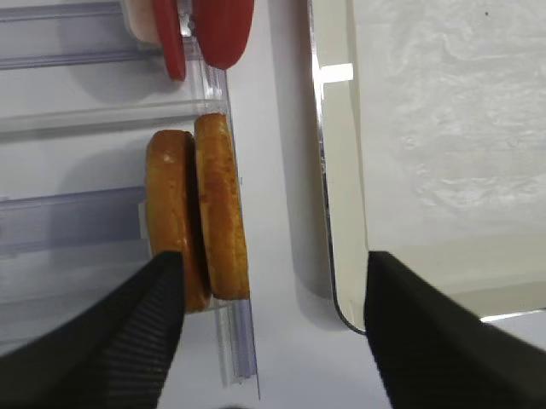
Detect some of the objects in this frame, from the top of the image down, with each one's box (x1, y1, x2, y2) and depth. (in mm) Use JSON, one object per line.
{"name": "red oval object", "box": [193, 0, 254, 70], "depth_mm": 208}
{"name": "red oval object", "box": [154, 0, 186, 81], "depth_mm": 197}
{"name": "white paper sheet", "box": [354, 0, 546, 279], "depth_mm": 292}
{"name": "cream rectangular tray", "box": [308, 0, 546, 333], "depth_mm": 311}

